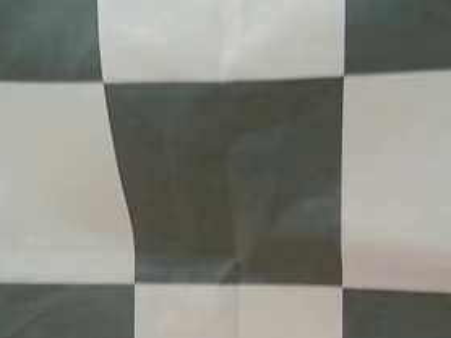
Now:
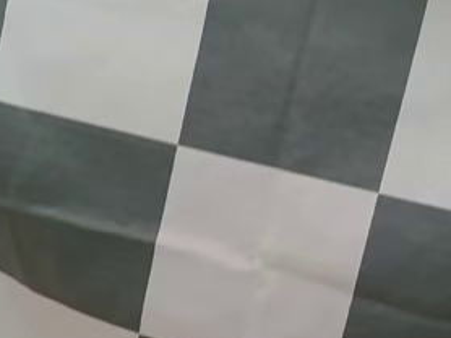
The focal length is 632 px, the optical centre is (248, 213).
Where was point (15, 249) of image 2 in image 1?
out of view
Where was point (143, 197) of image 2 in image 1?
out of view
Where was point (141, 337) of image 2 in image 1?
[107, 85]
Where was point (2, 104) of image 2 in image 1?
out of view
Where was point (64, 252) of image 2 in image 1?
out of view
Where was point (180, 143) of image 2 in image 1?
out of view
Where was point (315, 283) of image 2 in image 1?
out of view
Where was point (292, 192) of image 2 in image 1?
out of view
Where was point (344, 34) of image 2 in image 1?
out of view
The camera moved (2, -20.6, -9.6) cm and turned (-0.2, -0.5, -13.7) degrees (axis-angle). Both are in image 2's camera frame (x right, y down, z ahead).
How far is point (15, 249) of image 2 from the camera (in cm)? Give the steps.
Match in image 1: out of view, so can't triangulate
Depth by eye: about 53.0 cm
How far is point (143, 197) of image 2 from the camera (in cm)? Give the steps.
Match in image 1: out of view, so can't triangulate
Depth by eye: about 49.0 cm
